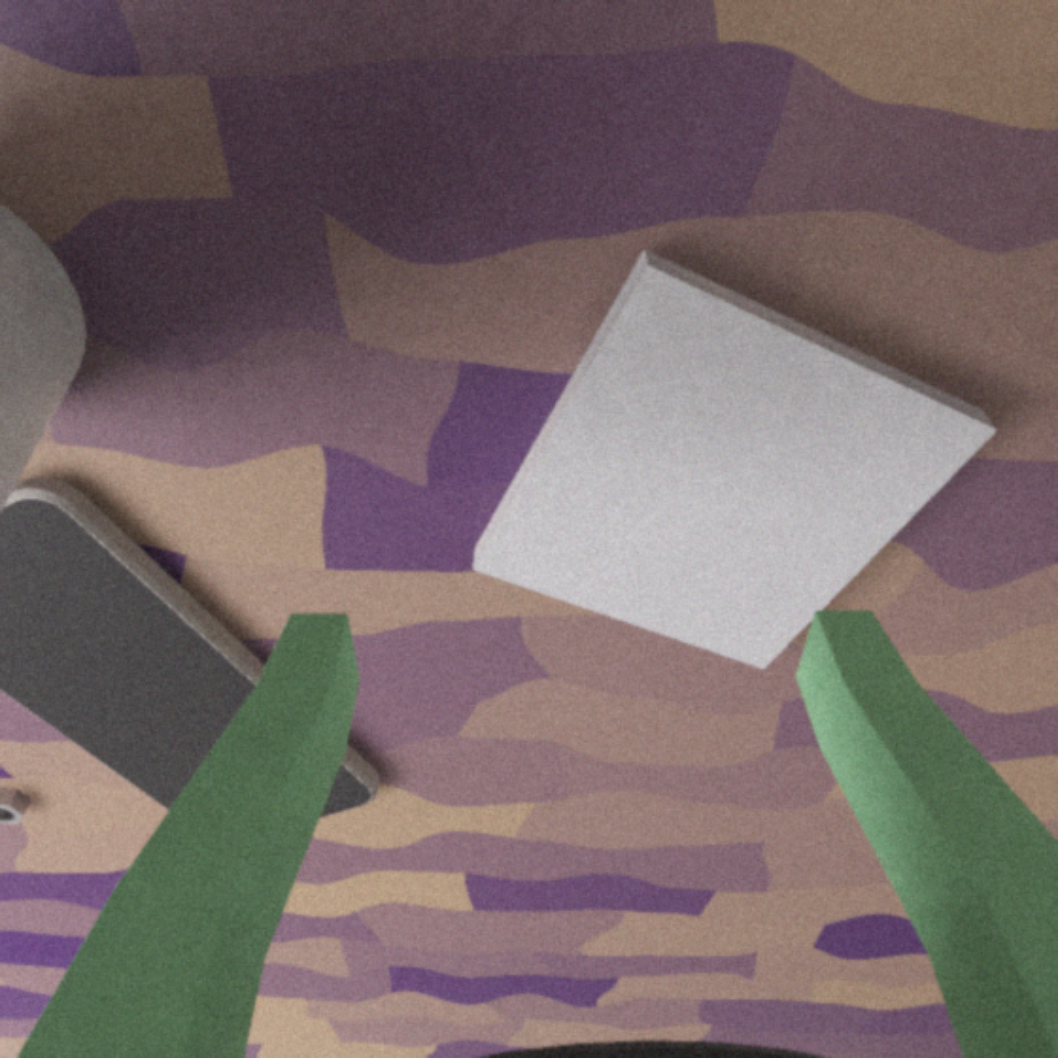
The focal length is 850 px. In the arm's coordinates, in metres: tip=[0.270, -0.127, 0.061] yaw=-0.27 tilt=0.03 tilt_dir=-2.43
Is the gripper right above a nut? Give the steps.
Nut: pixel (12, 805)
Going straight down, the gripper lands at: (570, 441)
Offset right in the picture ≈ -0.195 m
Offset up in the picture ≈ -0.159 m
Picture right, in the arm's axes = (cos(yaw), sin(yaw)) = (cos(-0.27), sin(-0.27)) = (0.964, -0.267)
Picture up, in the arm's axes = (-sin(yaw), cos(yaw)) = (0.267, 0.964)
Move = offset right * picture right + offset up * picture up = -0.195 * (0.964, -0.267) + (-0.159) * (0.267, 0.964) = (-0.230, -0.101) m
Target = tip + move = (0.270, -0.127) + (-0.230, -0.101) = (0.040, -0.228) m
Distance to move = sqrt((-0.230)^2 + (-0.101)^2) = 0.251 m
Lined up (within 0.02 m)? 0.251 >= 0.02, so no
